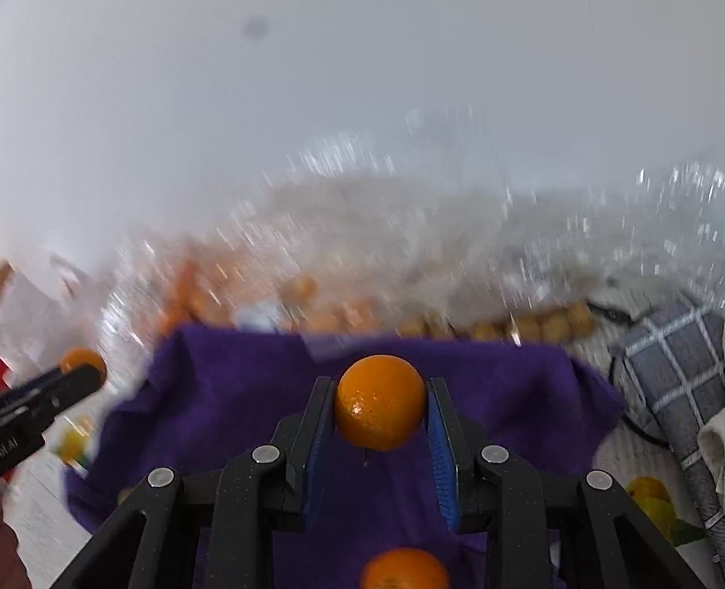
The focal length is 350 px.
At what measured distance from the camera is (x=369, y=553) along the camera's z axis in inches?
6.09

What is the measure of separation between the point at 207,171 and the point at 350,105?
16.3 cm

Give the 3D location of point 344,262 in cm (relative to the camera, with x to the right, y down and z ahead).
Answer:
(-1.4, -2.4, 26.9)

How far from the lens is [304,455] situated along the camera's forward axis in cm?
7.8

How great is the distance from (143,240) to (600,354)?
433mm

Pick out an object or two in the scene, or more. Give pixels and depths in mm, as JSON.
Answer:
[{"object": "round mandarin", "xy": [380, 402], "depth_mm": 104}, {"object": "purple cloth", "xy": [236, 424], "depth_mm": 241}]

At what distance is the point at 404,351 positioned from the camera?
0.226 metres

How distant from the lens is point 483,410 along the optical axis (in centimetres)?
19.8

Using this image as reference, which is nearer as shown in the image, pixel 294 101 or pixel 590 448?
pixel 590 448

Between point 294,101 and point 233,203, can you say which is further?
point 233,203

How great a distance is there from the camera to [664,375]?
15.2cm

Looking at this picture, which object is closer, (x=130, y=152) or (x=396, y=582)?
(x=396, y=582)

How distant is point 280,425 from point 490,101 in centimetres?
25.0

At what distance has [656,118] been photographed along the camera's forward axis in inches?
7.15

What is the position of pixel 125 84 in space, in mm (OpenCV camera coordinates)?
(-250, -218, 257)

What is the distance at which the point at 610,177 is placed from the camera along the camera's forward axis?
0.224 meters

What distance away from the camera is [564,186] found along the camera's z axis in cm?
21.1

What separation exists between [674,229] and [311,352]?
9.95 inches
